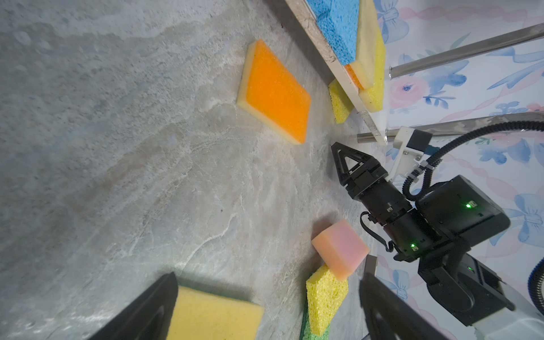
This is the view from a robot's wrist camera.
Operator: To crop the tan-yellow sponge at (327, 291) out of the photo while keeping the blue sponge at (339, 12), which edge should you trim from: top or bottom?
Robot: bottom
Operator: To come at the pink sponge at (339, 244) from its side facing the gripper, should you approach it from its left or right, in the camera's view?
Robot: left
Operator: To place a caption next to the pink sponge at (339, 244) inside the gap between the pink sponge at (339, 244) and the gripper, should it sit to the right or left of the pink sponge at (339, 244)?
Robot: left
